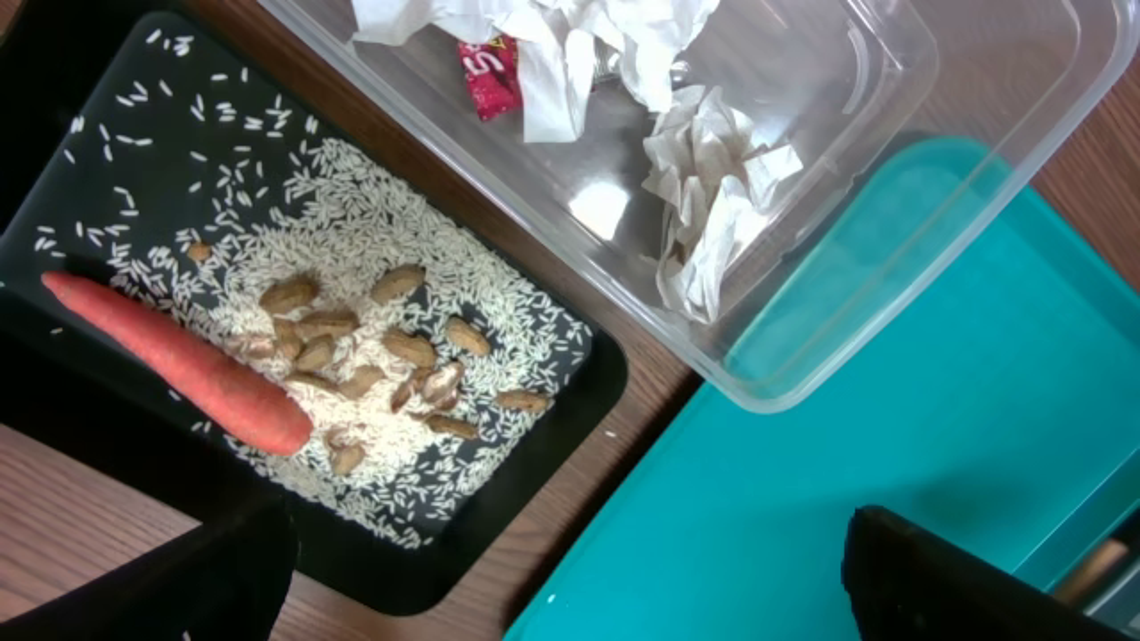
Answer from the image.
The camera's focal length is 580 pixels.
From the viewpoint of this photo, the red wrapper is 22.4 centimeters away.
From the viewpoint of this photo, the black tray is 27.0 centimeters away.
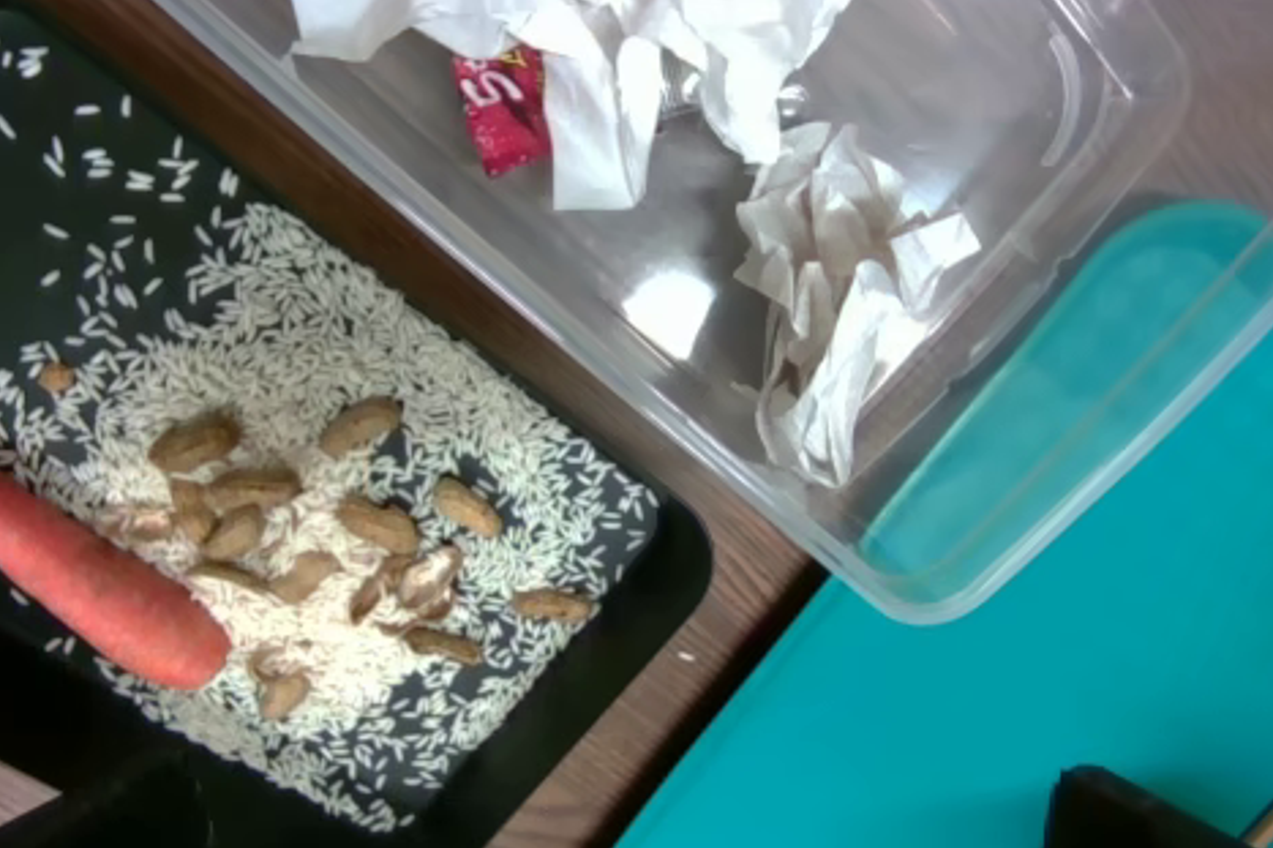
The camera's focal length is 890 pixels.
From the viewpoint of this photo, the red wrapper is 22.4 centimeters away.
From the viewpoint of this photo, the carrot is 26.9 centimeters away.
